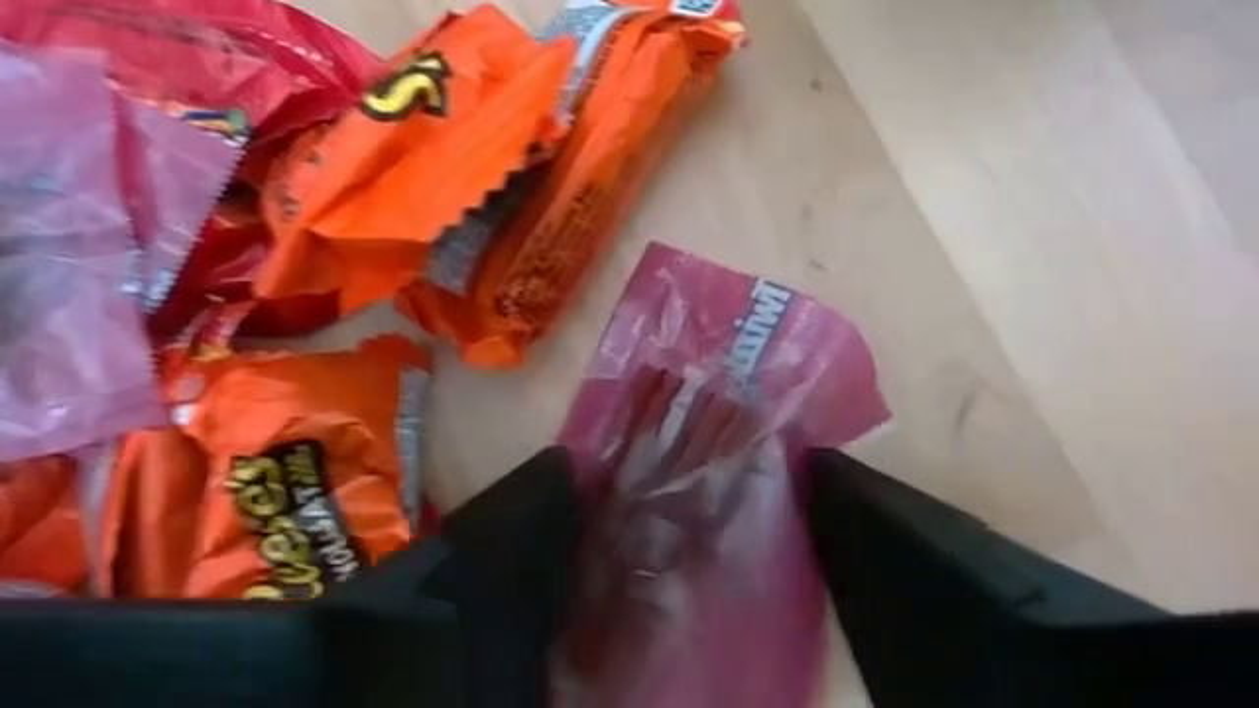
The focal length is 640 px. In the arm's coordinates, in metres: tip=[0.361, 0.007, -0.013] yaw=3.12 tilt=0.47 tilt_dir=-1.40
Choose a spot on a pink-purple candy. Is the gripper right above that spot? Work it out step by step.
Pink-purple candy: at (701, 463)
Going straight down, the gripper lands at: (695, 467)
Gap right in the image: about 0.001 m
Gap up in the image: about 0.002 m
Image right, in the arm's axes = (cos(yaw), sin(yaw)) = (cos(3.12), sin(3.12)) = (-1.000, 0.022)
Image up, in the arm's axes = (-sin(yaw), cos(yaw)) = (-0.022, -1.000)
Move = gap right * image right + gap up * image up = 0.001 * (-1.000, 0.022) + 0.002 * (-0.022, -1.000) = (-0.001, -0.002) m
New position = tip + move = (0.361, 0.007) + (-0.001, -0.002) = (0.360, 0.005) m
Distance to move = sqrt((-0.001)^2 + (-0.002)^2) = 0.002 m
Lined up (within 0.02 m)? 0.002 < 0.02, so yes
